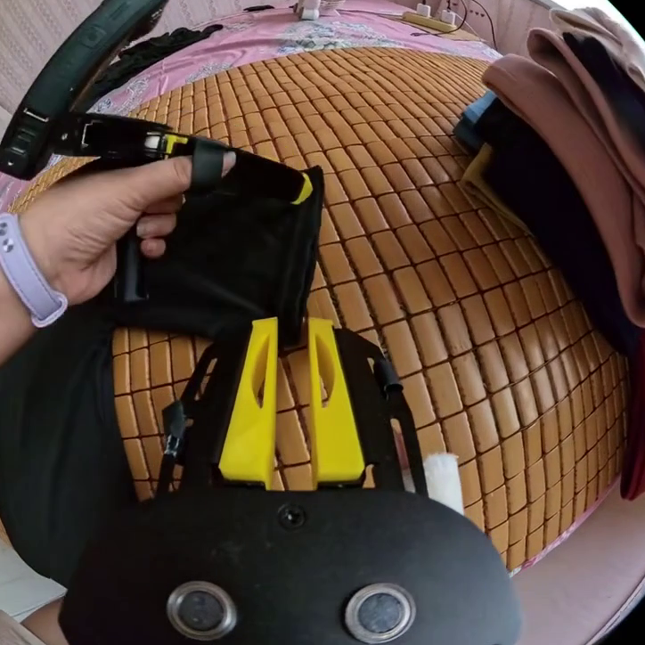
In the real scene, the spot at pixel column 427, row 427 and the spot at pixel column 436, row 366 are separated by 2 in, point to point.
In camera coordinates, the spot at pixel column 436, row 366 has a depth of 8 in.
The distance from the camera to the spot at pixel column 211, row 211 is 8 in.
